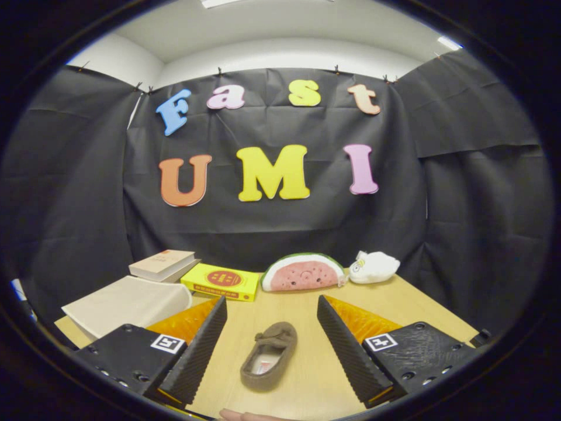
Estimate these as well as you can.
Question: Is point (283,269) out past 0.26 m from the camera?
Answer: Yes

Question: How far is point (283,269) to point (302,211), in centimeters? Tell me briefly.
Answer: Point (283,269) and point (302,211) sit about 40.0 cm from each other.

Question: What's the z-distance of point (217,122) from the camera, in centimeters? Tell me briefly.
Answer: The range from the camera to point (217,122) is 94.4 cm.

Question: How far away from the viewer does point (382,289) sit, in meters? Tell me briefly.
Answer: The range from the camera to point (382,289) is 0.548 m.

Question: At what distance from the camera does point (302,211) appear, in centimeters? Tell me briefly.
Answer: From where the picture was taken, point (302,211) is about 92.8 cm away.

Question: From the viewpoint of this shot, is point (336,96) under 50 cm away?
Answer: No

